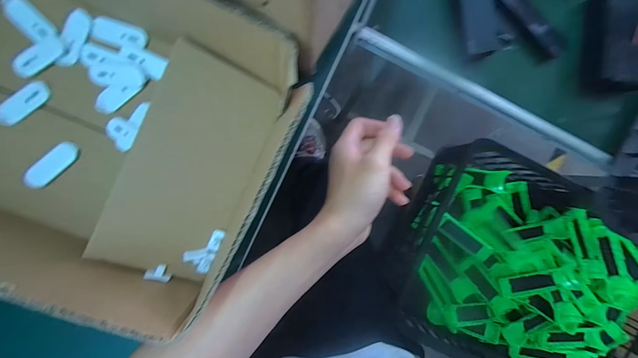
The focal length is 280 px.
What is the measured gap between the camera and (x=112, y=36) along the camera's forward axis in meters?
0.25

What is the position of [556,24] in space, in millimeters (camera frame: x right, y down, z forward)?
(265, -173, 310)

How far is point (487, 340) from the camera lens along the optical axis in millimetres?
648

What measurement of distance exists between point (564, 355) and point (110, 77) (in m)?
1.01

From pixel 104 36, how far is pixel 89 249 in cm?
18.8

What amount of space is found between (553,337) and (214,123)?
0.84 metres

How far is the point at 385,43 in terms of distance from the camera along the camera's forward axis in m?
0.31

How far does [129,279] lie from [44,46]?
0.23 meters

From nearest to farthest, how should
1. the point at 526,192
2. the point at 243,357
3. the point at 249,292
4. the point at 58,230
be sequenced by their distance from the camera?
the point at 249,292 < the point at 243,357 < the point at 58,230 < the point at 526,192

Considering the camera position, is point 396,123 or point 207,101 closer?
point 396,123

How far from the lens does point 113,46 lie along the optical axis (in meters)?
0.25

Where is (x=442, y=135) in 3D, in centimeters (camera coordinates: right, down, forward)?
(48.8, -17.0, 110.0)

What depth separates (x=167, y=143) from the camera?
10.99 inches

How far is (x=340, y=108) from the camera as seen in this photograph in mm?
964

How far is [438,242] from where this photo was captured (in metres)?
0.65

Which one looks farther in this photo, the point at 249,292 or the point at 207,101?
the point at 207,101

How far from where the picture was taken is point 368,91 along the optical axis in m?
1.00

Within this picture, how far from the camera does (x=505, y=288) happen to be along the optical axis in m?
0.62

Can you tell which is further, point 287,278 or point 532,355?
point 532,355

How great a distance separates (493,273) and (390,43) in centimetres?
58.4

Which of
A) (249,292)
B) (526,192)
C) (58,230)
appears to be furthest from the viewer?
(526,192)

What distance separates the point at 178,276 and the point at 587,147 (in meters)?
0.46

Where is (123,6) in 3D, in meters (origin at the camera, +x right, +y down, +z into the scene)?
(-0.176, -0.155, 0.250)
